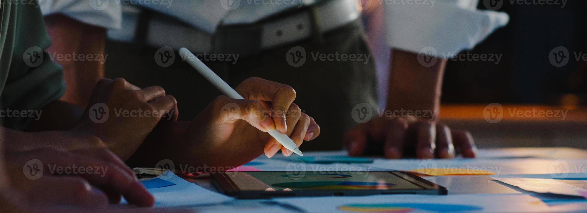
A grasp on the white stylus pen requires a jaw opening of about 0.8 cm.
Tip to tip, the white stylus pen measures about 16.4 cm.
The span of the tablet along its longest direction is 21.0 cm.
